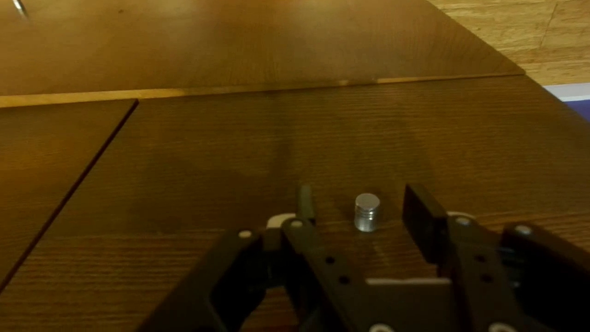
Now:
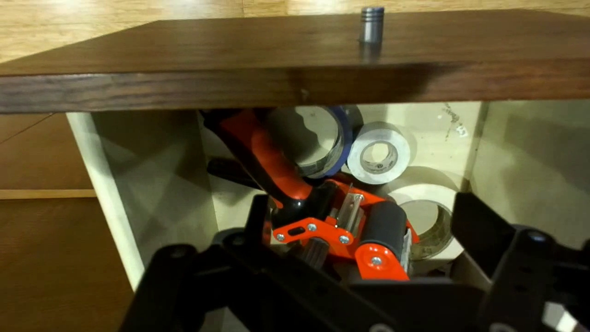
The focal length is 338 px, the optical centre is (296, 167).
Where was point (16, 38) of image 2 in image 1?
out of view
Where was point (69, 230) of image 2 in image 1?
out of view
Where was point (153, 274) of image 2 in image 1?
on the gripper
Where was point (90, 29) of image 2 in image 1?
out of view
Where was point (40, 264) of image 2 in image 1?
out of view
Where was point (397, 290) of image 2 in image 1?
on the gripper
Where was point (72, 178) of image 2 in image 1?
out of view
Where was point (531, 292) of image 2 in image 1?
on the gripper
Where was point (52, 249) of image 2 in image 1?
out of view
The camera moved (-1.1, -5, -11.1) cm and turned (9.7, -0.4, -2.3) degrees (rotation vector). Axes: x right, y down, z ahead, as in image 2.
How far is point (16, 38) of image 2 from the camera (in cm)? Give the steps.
In image 1: out of view, so can't triangulate
Depth ≈ 107.2 cm
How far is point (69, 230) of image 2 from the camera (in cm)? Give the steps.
In image 1: out of view, so can't triangulate
Depth ≈ 37.6 cm
